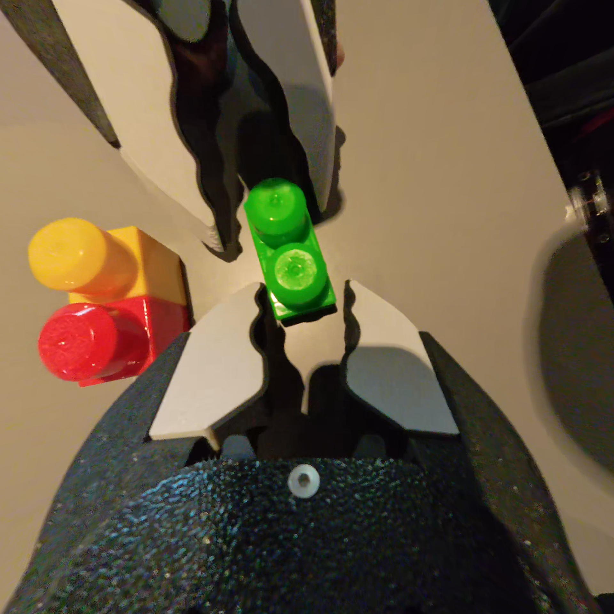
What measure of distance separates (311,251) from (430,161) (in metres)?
0.108

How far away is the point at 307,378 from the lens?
140 mm

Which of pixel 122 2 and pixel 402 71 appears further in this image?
pixel 402 71

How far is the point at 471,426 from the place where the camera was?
6.4 centimetres

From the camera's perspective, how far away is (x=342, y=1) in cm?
17.0

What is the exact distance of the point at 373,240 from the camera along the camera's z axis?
150 mm

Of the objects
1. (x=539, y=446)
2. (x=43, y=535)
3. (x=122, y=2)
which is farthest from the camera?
(x=539, y=446)

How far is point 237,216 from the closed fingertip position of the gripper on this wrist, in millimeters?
60

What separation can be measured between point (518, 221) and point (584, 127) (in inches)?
2.70

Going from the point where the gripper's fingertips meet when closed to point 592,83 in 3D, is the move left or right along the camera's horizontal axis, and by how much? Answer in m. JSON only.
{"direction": "right", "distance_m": 0.156}

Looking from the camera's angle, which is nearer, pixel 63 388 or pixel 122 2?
pixel 122 2

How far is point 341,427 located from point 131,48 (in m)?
0.173

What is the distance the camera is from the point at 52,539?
4.5 centimetres

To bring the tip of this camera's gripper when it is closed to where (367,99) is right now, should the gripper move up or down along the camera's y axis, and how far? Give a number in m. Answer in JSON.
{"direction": "up", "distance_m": 0.120}

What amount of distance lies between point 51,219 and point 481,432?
0.225 metres

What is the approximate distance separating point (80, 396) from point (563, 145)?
0.321 meters

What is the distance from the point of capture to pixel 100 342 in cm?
8.6

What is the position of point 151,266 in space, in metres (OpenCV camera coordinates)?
(-0.070, -0.018, 0.117)

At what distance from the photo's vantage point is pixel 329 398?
13.9cm

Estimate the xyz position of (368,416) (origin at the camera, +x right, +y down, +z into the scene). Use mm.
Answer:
(16, 29, 68)

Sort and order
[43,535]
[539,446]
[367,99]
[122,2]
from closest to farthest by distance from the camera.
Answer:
[43,535]
[122,2]
[539,446]
[367,99]

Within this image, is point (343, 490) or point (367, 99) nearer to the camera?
point (343, 490)

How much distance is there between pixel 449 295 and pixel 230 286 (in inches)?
4.90

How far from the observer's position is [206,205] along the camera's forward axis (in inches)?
4.48

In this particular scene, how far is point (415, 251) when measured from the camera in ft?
0.490

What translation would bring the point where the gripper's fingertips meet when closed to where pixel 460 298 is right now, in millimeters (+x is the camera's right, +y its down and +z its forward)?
(87, 5, 2)

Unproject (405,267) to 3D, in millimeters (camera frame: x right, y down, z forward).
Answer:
(56, -23, 148)
